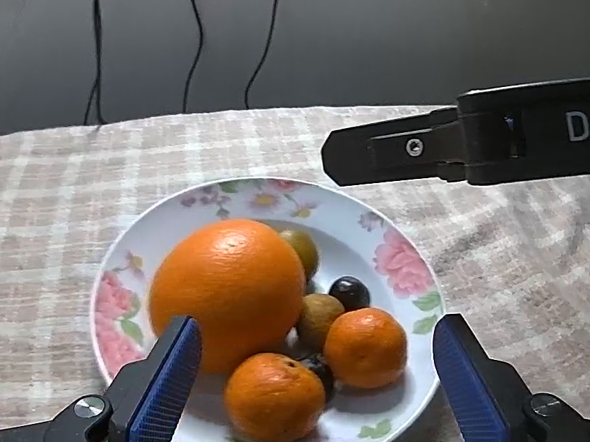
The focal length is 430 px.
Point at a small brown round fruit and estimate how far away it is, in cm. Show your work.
Location: (320, 308)
Edges: (301, 341), (329, 296)
Span in the image = √((329 - 301)² + (341 - 296)²) = 53 px
Real span ≈ 2.7 cm
Distance from the camera = focal length × real span / span in the image = 430 × 2.7 / 53 = 21.9 cm
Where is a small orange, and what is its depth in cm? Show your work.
Location: (366, 342)
Edges: (325, 346), (406, 349)
Span in the image = √((406 - 325)² + (349 - 346)²) = 81 px
Real span ≈ 3.6 cm
Distance from the camera = focal length × real span / span in the image = 430 × 3.6 / 81 = 19.1 cm
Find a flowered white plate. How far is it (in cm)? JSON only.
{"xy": [359, 241], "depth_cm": 25.5}
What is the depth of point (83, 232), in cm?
25.3
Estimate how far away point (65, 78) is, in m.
0.42
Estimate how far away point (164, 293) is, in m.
0.17
